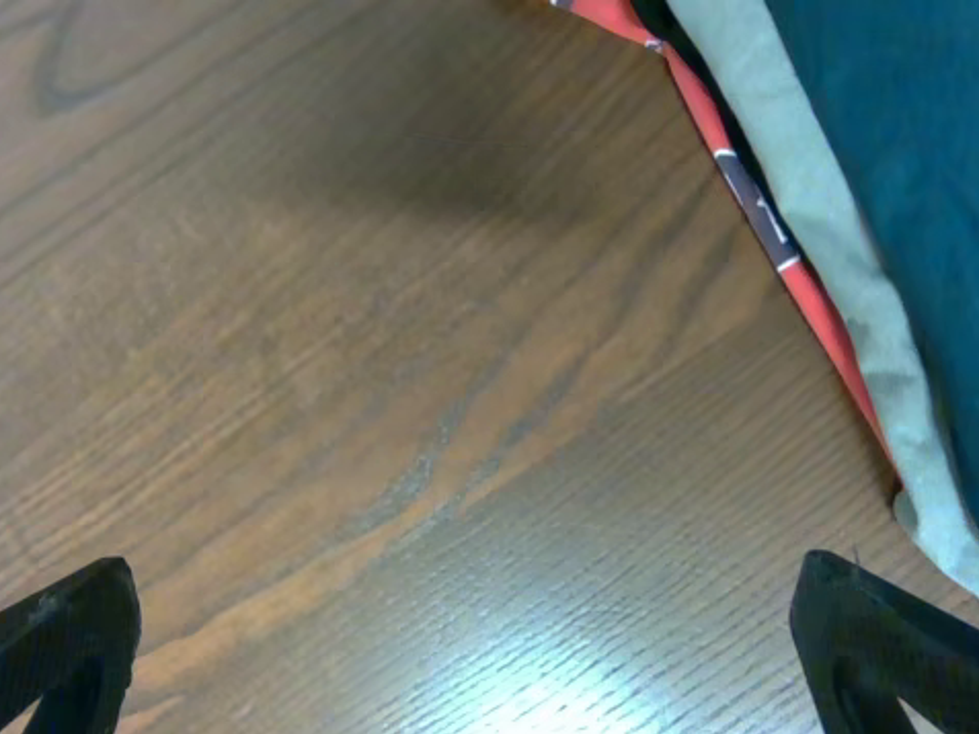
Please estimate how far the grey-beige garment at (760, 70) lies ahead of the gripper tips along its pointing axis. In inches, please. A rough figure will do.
6 inches

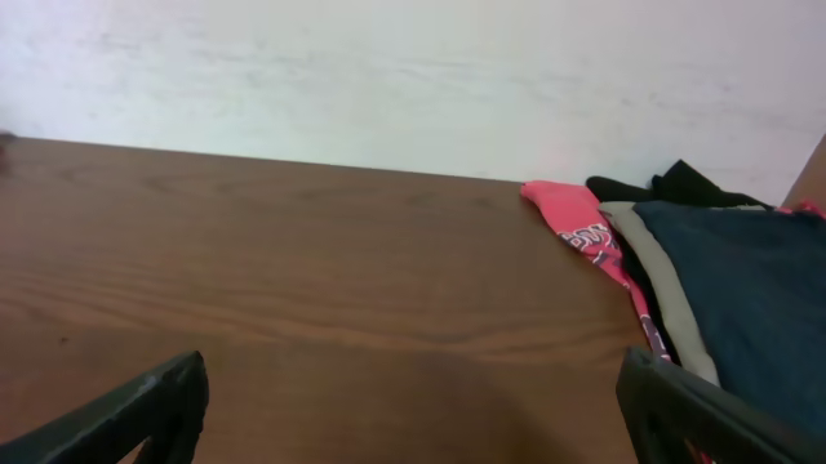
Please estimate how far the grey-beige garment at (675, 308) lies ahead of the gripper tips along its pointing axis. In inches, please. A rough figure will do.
8 inches

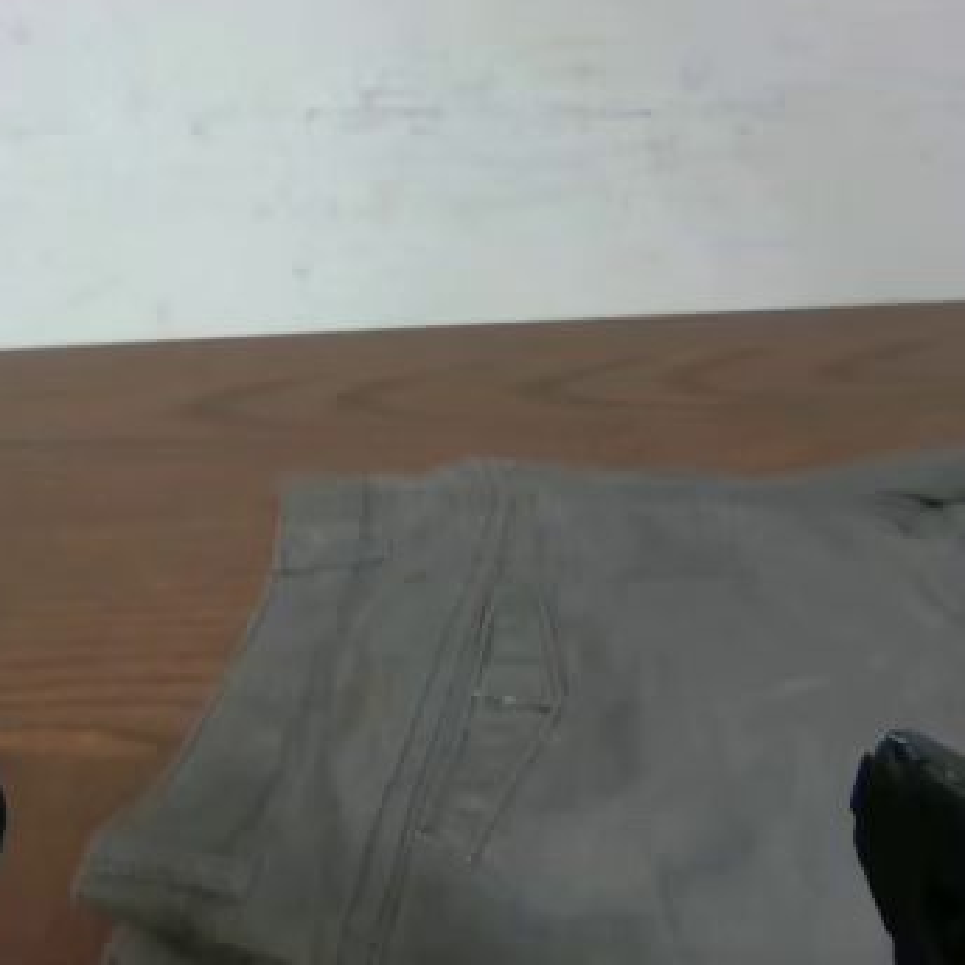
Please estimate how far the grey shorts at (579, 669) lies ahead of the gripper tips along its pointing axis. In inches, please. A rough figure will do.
8 inches

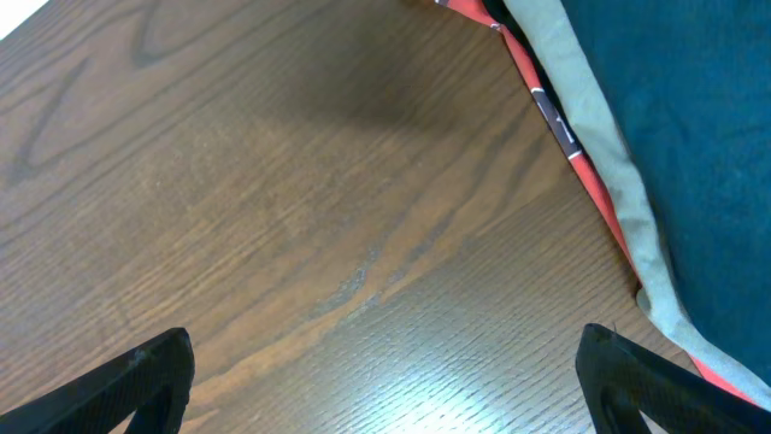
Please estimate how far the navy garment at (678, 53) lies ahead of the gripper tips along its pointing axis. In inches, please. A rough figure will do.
5 inches

